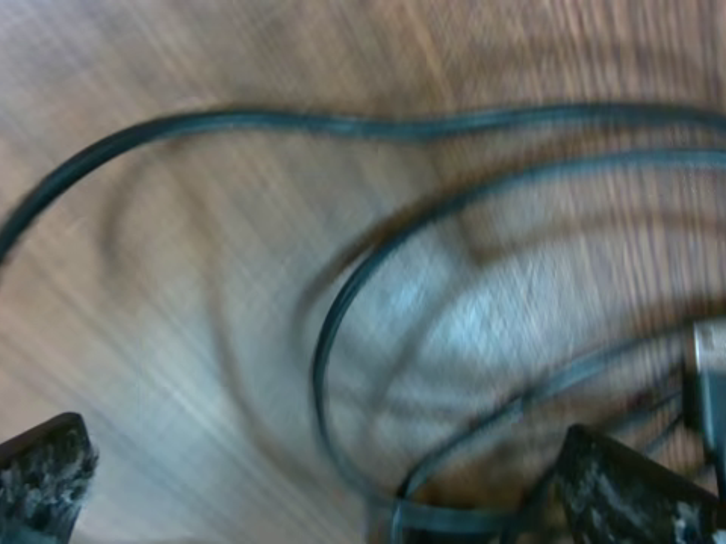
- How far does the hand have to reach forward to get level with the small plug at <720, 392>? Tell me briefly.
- That'd be 21mm.
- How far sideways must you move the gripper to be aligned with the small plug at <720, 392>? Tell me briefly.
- Best guess: 94mm to the right.
